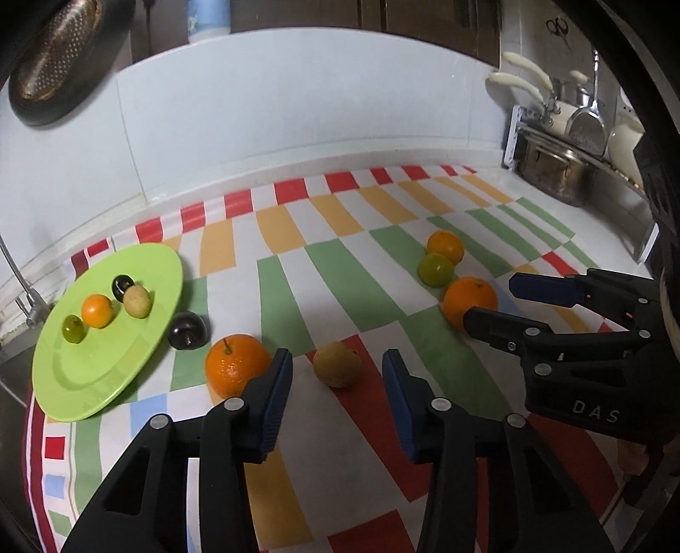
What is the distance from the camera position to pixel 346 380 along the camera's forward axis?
5.43 inches

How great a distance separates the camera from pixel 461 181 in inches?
15.10

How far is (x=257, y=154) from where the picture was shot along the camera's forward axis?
315 millimetres

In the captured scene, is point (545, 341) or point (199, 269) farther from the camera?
point (199, 269)

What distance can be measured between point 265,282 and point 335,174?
0.225 metres

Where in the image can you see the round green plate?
[77,383]

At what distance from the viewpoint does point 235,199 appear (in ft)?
1.041

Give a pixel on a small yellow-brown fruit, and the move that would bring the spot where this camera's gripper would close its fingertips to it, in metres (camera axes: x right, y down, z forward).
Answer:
(337, 365), offset (0.000, 0.006, 0.006)

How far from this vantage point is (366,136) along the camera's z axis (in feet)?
1.172

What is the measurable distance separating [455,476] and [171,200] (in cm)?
38.4

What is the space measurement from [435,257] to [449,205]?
163 millimetres

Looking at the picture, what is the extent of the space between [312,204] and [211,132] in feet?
0.563

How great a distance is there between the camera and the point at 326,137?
1.102 feet

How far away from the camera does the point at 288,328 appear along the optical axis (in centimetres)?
18.1

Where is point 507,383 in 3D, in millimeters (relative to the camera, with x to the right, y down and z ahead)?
(113, 62, 137)

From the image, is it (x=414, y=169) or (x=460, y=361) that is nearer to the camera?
(x=460, y=361)

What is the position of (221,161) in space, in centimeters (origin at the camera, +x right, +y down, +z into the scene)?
(-15.7, -17.3, 29.8)

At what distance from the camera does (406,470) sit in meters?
0.108

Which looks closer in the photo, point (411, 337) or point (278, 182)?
point (411, 337)
